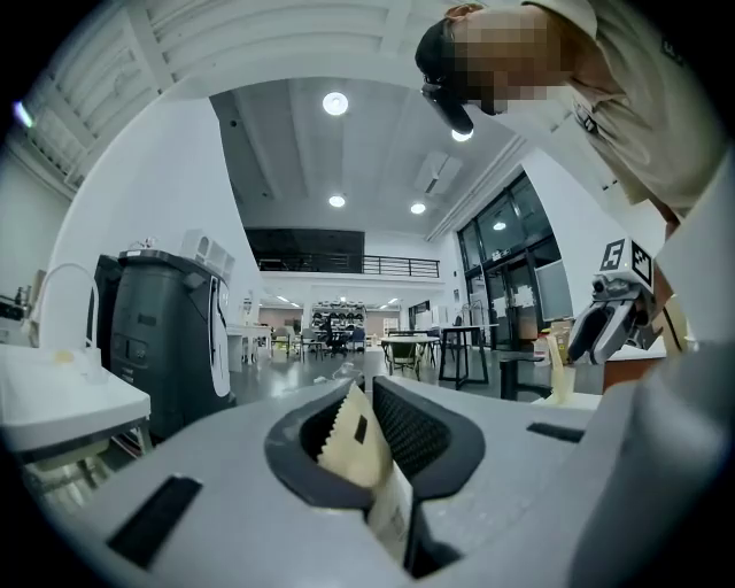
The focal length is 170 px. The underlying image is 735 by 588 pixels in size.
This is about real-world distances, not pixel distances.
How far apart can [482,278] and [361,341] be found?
4.708 meters

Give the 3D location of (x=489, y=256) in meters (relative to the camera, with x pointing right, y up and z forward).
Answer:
(3.938, 1.142, 4.958)

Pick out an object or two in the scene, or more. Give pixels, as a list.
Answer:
- wrapped toothbrush [357,442]

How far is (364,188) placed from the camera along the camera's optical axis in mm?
6238

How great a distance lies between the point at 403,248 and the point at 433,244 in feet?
5.055

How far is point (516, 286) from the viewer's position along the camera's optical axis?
3880 millimetres

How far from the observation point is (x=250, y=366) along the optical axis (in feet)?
8.917

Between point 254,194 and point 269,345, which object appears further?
point 254,194

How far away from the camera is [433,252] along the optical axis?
24.683 ft

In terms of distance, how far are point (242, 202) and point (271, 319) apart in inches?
251.39

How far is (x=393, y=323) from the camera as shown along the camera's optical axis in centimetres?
825.9

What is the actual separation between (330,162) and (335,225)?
248.2 centimetres

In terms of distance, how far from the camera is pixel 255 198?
20.415ft

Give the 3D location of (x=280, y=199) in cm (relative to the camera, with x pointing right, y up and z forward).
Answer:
(-388.2, 405.6, 660.3)

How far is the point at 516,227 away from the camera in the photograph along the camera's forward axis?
150.15 inches

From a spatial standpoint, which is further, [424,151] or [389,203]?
[389,203]

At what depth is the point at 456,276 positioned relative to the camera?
6.193 meters

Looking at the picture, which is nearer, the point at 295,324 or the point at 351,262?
the point at 351,262
